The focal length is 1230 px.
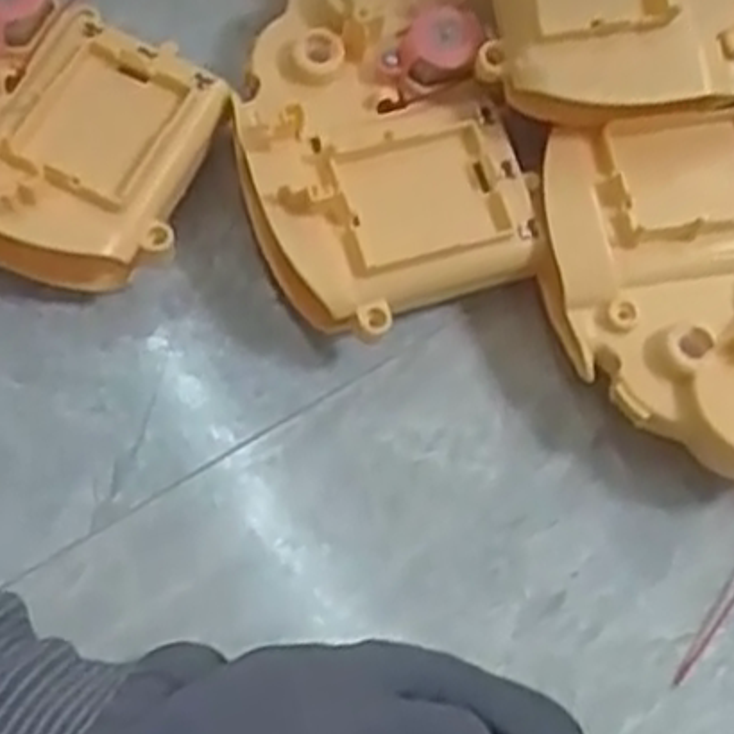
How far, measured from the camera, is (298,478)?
1.038 ft

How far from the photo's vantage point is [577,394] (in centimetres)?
32.8

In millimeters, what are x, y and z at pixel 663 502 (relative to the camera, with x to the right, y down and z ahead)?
(76, 35, 318)

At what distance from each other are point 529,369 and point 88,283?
118mm

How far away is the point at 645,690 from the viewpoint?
0.987ft

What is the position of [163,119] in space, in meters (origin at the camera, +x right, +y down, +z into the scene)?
(-0.052, -0.064, 0.313)

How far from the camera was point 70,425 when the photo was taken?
31.5cm

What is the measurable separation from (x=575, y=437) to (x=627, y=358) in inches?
1.26

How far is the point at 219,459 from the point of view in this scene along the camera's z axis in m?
0.316

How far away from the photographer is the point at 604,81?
30.4 cm

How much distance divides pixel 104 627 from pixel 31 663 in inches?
1.37

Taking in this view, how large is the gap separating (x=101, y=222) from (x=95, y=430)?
0.054 m

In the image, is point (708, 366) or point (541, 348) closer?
point (708, 366)

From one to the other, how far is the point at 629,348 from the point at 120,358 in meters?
0.131

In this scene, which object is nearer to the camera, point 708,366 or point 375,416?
point 708,366

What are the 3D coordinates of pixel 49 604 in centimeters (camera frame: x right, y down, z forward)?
(-7.6, 5.7, 29.7)

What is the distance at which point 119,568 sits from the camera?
0.304 meters

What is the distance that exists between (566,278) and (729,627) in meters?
0.094

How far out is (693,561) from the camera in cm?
31.2

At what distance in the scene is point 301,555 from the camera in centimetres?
30.8
